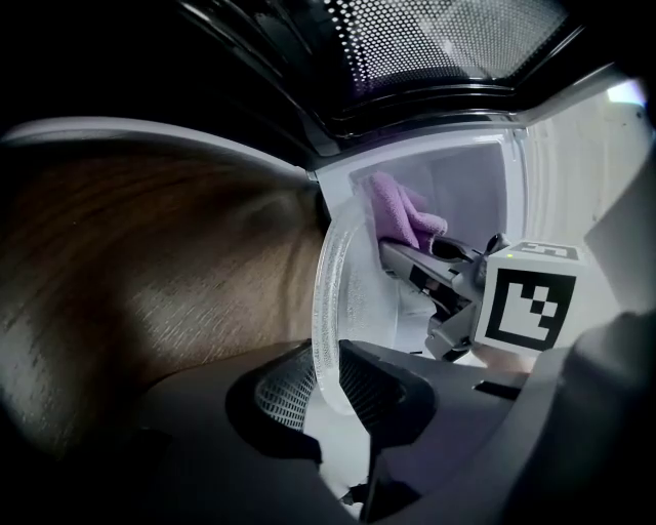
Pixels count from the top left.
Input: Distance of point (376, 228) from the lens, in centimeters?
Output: 17.3 centimeters
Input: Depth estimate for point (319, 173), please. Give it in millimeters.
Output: 153 millimeters
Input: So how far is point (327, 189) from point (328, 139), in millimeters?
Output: 71 millimeters
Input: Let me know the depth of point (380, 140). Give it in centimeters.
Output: 10.4 centimeters
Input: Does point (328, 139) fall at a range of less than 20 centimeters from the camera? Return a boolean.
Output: True
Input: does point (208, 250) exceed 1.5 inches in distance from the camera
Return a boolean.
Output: True
